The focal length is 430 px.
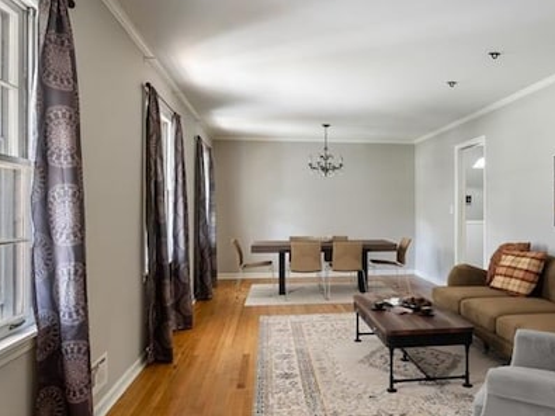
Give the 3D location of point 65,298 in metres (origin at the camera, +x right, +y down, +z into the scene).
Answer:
(-0.95, 0.41, 2.13)

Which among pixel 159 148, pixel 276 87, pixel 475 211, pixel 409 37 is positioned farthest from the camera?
pixel 475 211

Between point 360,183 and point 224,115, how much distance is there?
3158 mm

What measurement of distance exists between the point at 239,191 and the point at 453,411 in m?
6.04

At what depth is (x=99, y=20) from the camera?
2838mm

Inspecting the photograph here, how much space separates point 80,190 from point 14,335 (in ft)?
2.21

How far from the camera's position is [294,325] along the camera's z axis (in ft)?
15.5

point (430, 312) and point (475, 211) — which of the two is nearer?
point (430, 312)

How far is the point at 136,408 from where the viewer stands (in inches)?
116

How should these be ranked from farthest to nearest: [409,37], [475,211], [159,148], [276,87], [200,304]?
[475,211], [200,304], [276,87], [159,148], [409,37]

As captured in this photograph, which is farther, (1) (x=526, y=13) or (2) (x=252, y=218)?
(2) (x=252, y=218)

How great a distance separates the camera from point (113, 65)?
3.08 metres

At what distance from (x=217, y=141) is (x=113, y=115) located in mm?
5144

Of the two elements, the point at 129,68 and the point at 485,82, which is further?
the point at 485,82

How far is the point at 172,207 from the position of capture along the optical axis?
15.1 ft

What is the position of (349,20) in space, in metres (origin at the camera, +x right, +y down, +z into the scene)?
(0.50, -1.29, 2.94)

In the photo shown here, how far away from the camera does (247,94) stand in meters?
5.06

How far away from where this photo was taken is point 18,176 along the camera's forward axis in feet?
6.99

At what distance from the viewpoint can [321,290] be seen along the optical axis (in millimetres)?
6682

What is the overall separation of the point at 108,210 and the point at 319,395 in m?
1.85

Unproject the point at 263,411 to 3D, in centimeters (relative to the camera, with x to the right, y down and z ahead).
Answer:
(-8, 128, 277)

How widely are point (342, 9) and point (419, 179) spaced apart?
579 cm

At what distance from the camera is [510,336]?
299 cm
